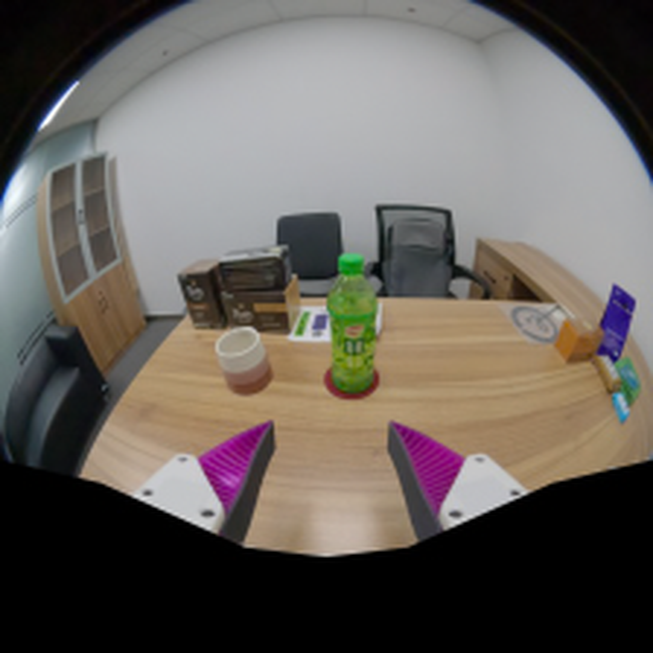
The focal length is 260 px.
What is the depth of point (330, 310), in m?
0.319
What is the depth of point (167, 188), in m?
1.422
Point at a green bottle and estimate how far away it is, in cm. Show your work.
Location: (351, 301)
Opposite edges: (330, 323), (374, 323)
Apparent span = 374 - 330 = 44 px
Physical span ≈ 5.5 cm
Depth = focal length * physical span / apparent span = 260 * 5.5 / 44 = 32.5 cm
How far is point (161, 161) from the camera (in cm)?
129.5
